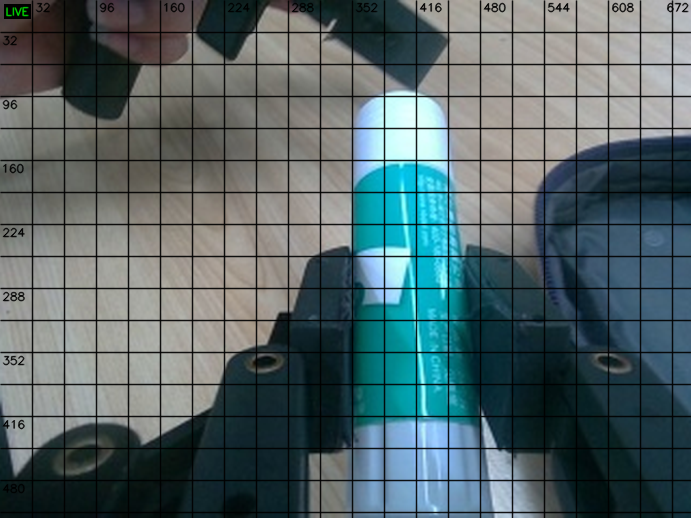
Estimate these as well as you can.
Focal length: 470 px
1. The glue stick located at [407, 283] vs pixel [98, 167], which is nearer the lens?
the glue stick located at [407, 283]
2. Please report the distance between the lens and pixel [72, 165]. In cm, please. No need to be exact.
25 cm
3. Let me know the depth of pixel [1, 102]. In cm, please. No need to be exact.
29 cm
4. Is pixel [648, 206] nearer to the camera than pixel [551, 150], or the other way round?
pixel [648, 206]
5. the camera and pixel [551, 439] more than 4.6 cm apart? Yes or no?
yes
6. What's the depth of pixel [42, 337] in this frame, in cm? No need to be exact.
19 cm
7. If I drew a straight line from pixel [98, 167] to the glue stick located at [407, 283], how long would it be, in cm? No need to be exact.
21 cm
